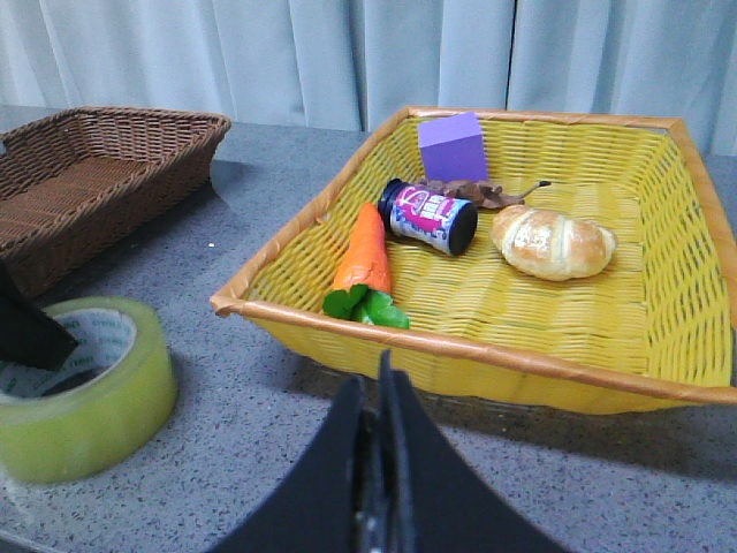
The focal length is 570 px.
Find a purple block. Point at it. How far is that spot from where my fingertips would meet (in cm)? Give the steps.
Where the fingertips would meet: pixel (379, 418), depth ≈ 11.7 cm
Purple block: pixel (451, 141), depth ≈ 53.1 cm
Forward = object depth − fingertip depth = 53.1 − 11.7 = 41.4 cm
Right of the fingertips ≈ 7.9 cm
Down from the fingertips ≈ -14.6 cm
Distance = √(forward² + right² + down²) = √(41.4² + 7.9² + (-14.6)²) = 44.6 cm
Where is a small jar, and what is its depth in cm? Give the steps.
Pixel: (416, 212)
Opposite edges: (380, 199), (474, 233)
Size in the image = √((474 − 380)² + (233 − 199)²) = 100 px
Physical size ≈ 8.8 cm
Distance from the camera = focal length × physical size ÷ size in the image = 570 × 8.8 ÷ 100 = 50.2 cm
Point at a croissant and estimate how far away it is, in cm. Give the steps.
Pixel: (551, 247)
Opposite edges: (492, 227), (607, 262)
Size in the image = √((607 − 492)² + (262 − 227)²) = 120 px
Physical size ≈ 9.0 cm
Distance from the camera = focal length × physical size ÷ size in the image = 570 × 9.0 ÷ 120 = 42.8 cm
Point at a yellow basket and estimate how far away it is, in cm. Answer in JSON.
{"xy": [633, 336], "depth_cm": 38.5}
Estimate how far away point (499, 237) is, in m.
0.459
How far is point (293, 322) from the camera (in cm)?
31.7
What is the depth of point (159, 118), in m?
0.673
